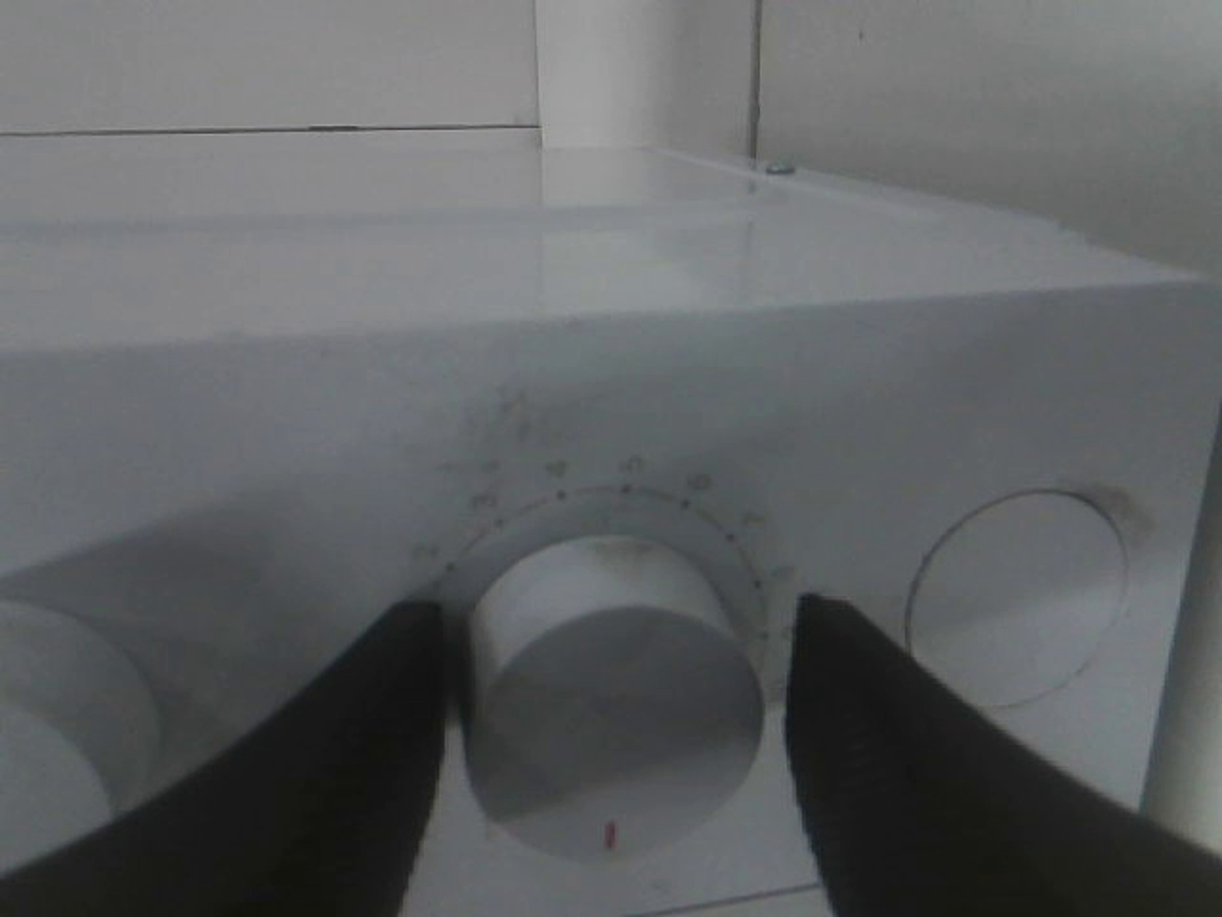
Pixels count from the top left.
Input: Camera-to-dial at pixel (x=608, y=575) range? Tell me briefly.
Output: 0.11 m or so.
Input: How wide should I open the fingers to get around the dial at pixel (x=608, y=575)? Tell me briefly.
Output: Best guess: 0.04 m.
